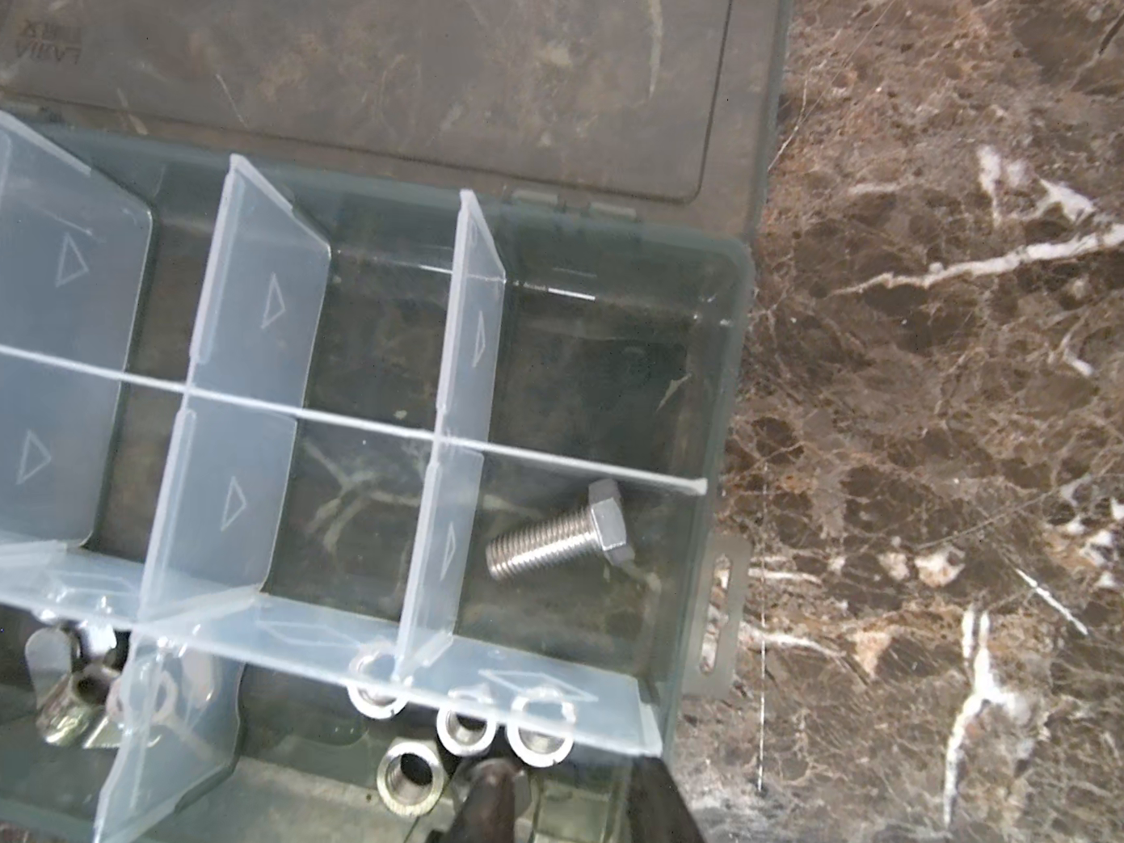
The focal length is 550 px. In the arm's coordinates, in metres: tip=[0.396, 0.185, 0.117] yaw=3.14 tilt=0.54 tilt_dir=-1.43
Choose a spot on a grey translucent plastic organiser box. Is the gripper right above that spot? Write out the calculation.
Grey translucent plastic organiser box: pixel (559, 655)
Spot straight below the gripper: (592, 648)
Gap right in the image ≈ -0.011 m
Gap up in the image ≈ -0.003 m
Image right, in the arm's axes = (cos(yaw), sin(yaw)) = (cos(3.14), sin(3.14)) = (-1.000, 0.002)
Image up, in the arm's axes = (-sin(yaw), cos(yaw)) = (-0.002, -1.000)
Move = gap right · image right + gap up · image up = -0.011 · (-1.000, 0.002) + (-0.003) · (-0.002, -1.000) = (0.011, 0.003) m
Goal = tip + move = (0.396, 0.185) + (0.011, 0.003) = (0.407, 0.188) m
Distance to move = √(0.011² + 0.003²) = 0.011 m
Lined up (within 0.02 m)? 0.011 < 0.02, so yes
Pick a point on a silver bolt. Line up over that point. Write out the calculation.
Silver bolt: pixel (591, 530)
Spot straight below the gripper: (592, 648)
Gap right in the image ≈ 0.001 m
Gap up in the image ≈ 0.040 m
Image right, in the arm's axes = (cos(yaw), sin(yaw)) = (cos(3.14), sin(3.14)) = (-1.000, 0.002)
Image up, in the arm's axes = (-sin(yaw), cos(yaw)) = (-0.002, -1.000)
Move = gap right · image right + gap up · image up = 0.001 · (-1.000, 0.002) + 0.040 · (-0.002, -1.000) = (-0.001, -0.040) m
Goal = tip + move = (0.396, 0.185) + (-0.001, -0.040) = (0.395, 0.145) m
Distance to move = √((-0.001)² + (-0.040)²) = 0.040 m
Already lined up (within 0.02 m)? 0.040 ≥ 0.02, so no
